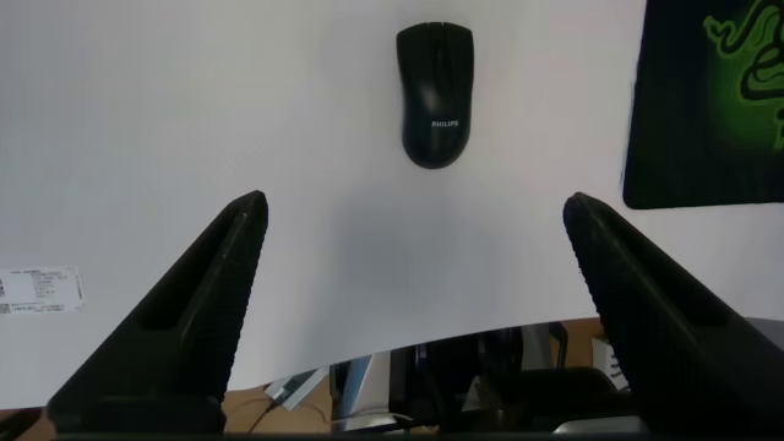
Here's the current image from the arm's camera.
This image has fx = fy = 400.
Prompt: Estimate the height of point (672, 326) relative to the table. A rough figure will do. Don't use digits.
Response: Two hundred sixty-eight millimetres

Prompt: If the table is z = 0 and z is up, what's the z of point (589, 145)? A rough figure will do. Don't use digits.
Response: Zero millimetres

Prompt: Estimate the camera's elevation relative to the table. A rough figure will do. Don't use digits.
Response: Three hundred thirty millimetres

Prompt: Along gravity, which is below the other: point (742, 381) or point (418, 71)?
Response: Point (418, 71)

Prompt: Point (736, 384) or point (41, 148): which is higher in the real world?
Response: Point (736, 384)

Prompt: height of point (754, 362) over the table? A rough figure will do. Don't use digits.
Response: Two hundred seventy-eight millimetres

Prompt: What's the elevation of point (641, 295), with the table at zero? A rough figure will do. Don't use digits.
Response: Two hundred fifty-nine millimetres

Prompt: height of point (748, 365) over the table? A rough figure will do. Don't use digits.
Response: Two hundred seventy-nine millimetres

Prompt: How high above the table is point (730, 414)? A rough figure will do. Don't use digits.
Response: Two hundred eighty-three millimetres

